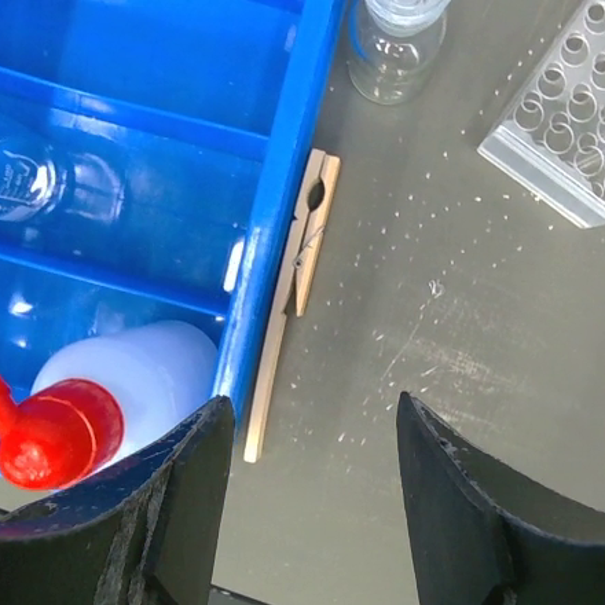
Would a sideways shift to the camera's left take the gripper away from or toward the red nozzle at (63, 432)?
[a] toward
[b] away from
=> a
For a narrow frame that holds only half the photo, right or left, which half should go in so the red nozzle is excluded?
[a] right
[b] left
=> a
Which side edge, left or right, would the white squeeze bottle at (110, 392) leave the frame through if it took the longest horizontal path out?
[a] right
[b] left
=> a
